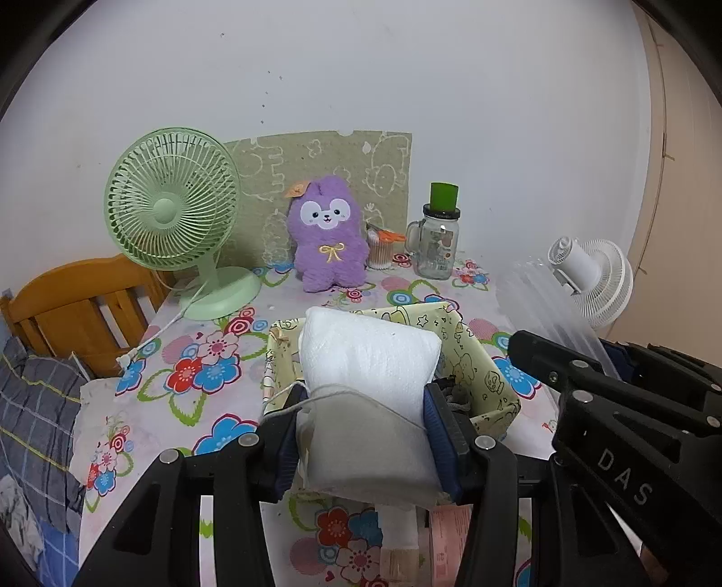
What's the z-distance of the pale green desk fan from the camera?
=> About 29.2 cm
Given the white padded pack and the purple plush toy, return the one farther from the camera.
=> The purple plush toy
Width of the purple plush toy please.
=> About 13.2 cm
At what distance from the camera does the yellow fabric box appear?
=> About 23.7 cm
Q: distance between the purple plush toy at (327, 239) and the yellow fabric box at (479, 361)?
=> About 33.2 cm
